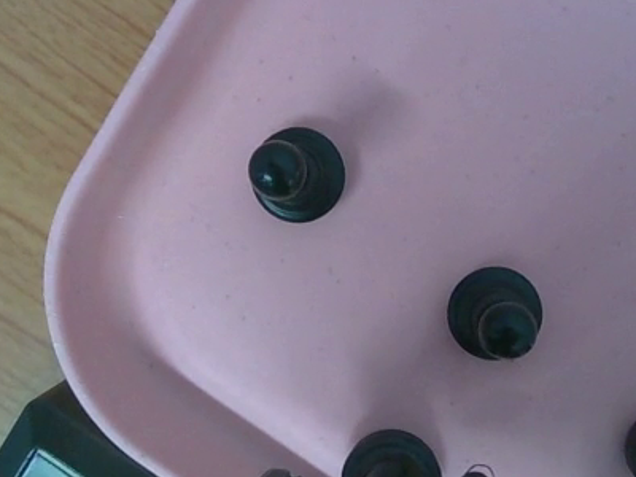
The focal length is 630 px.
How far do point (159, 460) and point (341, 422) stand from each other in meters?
0.03

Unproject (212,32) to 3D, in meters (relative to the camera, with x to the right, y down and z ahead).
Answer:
(-0.017, -0.033, 0.105)

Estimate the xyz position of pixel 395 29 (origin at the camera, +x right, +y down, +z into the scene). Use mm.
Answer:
(13, -34, 105)

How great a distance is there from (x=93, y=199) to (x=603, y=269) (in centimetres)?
8.6

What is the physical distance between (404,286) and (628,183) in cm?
4.1

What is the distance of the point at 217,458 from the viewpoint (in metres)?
0.11

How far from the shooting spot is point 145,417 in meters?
0.11

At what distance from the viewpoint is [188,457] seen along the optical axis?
10.7 centimetres

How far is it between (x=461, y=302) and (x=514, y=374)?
17 millimetres

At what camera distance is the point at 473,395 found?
0.11m

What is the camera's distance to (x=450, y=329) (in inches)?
4.11

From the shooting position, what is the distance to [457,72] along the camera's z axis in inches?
4.08

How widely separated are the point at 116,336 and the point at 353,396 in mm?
43

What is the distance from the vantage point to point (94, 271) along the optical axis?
11.1 centimetres

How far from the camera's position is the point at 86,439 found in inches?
4.17

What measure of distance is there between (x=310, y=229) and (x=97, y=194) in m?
0.04

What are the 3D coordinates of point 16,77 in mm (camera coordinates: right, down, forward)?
(-54, -29, 119)

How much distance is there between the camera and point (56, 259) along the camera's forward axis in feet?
0.35
